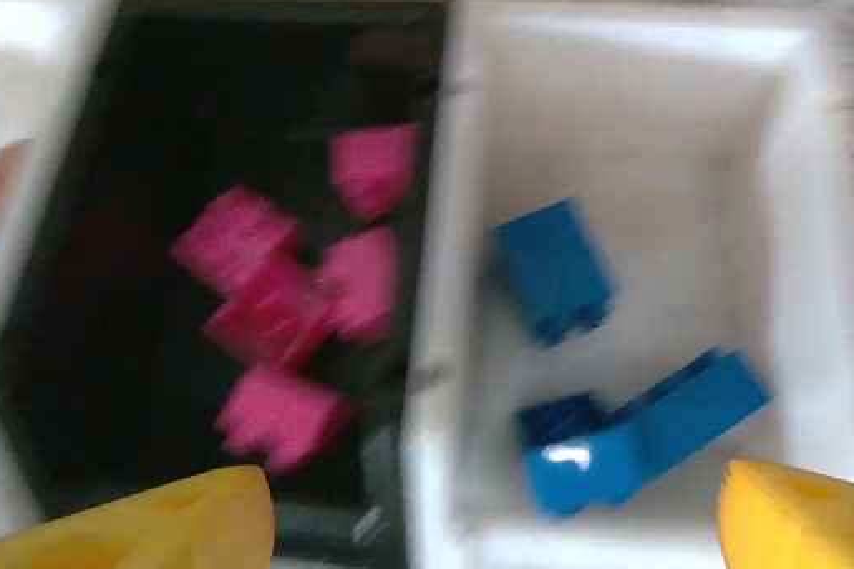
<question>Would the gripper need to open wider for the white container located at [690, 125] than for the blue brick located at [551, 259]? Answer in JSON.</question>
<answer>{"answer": "yes"}</answer>
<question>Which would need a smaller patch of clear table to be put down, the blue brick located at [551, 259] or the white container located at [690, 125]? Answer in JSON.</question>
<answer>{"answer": "the blue brick"}</answer>
